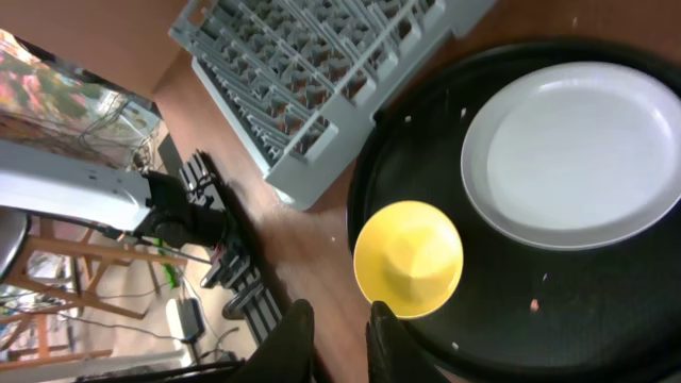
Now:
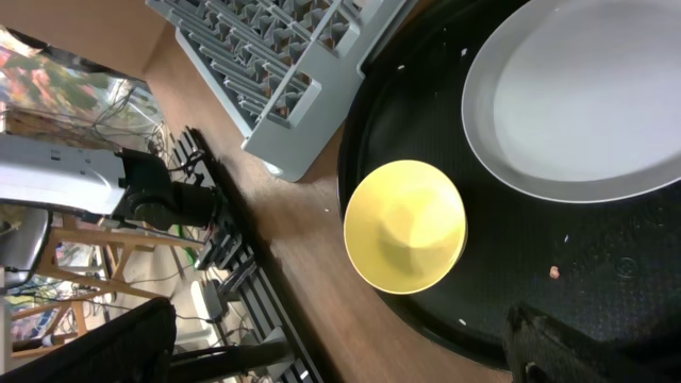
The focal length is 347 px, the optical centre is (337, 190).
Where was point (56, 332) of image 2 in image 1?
[12, 347]
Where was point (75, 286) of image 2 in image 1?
[37, 299]
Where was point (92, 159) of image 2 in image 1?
[122, 179]
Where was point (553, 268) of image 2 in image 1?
[534, 301]
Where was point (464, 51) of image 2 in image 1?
[463, 111]
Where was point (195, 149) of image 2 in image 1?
[205, 172]
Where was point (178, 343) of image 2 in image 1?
[148, 363]
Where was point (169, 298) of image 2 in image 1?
[142, 315]
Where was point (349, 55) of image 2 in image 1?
[365, 106]
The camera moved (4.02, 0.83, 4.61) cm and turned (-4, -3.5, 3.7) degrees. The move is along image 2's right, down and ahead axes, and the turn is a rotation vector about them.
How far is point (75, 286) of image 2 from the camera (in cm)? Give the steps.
In image 1: (37, 299)
Lens distortion: small
Corrected for the turn = (37, 299) rotated by (4, 3.5, -3.7) degrees = (84, 286)
Shift in x = 84 - 75 = 9 px, too small to triangulate
Depth ~ 211.7 cm
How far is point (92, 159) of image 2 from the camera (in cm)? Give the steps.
In image 1: (122, 179)
Lens distortion: small
Corrected for the turn = (122, 179) rotated by (4, 3.5, -3.7) degrees = (149, 168)
Shift in x = 149 - 92 = 57 px
Pixels from centre = 149 - 337 = -188 px
Depth = (focal length * move right - pixels from centre * move ahead) / shift = (347 * 4.02 - (-188) * 4.61) / 57 = (1394.94 - (-866.68)) / 57 = 2261.62 / 57 = 39.7 cm
